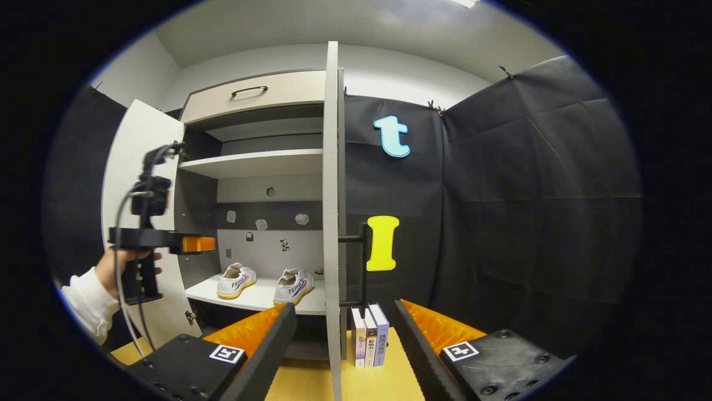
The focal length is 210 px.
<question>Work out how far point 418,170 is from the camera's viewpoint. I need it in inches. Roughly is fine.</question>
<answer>42 inches</answer>
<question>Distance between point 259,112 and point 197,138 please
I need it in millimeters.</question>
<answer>264 millimeters</answer>
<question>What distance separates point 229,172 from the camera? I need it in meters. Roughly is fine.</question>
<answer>0.59 meters</answer>
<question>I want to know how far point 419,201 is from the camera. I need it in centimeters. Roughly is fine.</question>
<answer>105 centimeters</answer>
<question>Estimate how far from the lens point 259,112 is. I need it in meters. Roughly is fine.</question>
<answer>0.49 meters</answer>
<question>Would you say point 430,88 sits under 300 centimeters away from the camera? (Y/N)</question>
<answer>Y</answer>
